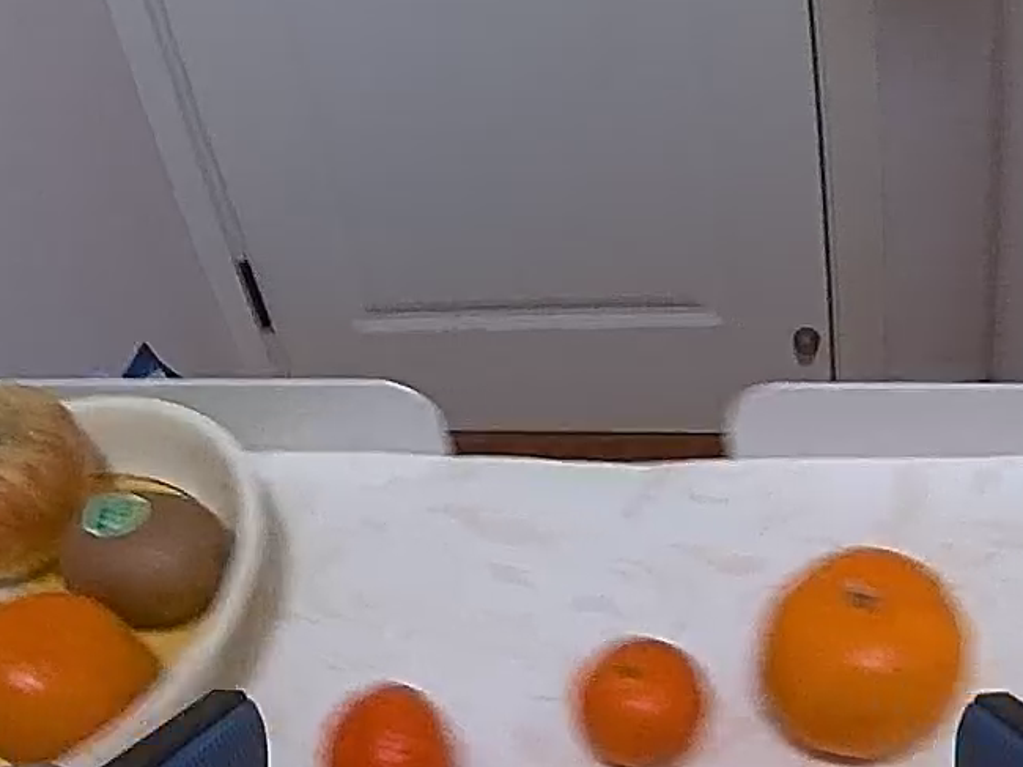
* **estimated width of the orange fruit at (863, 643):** 5.4 cm
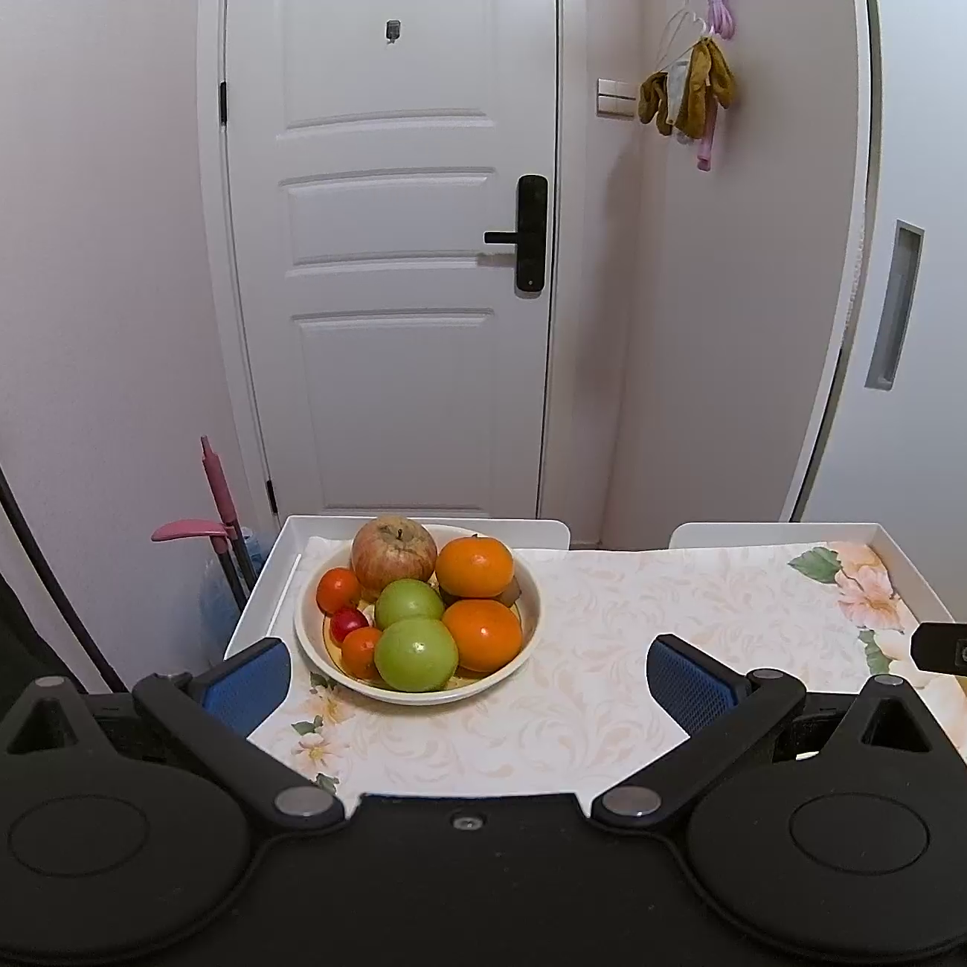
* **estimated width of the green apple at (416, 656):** 5.5 cm
